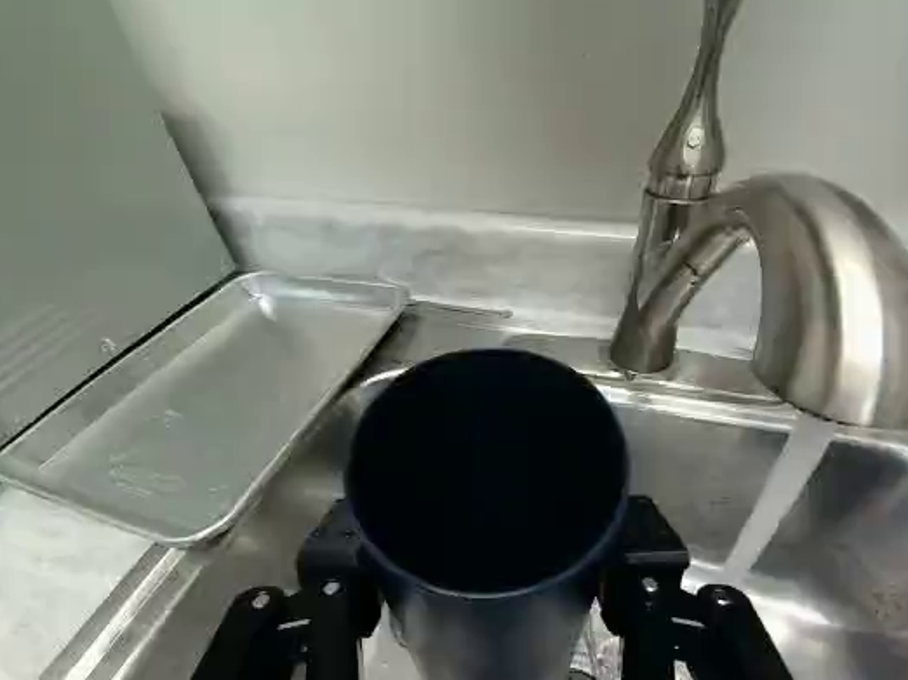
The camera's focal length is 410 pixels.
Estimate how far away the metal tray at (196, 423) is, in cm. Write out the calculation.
Real span ≈ 32.8 cm
Endpoints: (87, 510), (376, 283)
Span in pixels = √((376 - 87)² + (510 - 283)²) = 367 px
Distance from the camera = focal length × real span / span in pixels = 410 × 32.8 / 367 = 36.6 cm
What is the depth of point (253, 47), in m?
0.39
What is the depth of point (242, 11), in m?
0.37
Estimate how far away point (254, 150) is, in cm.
46.2
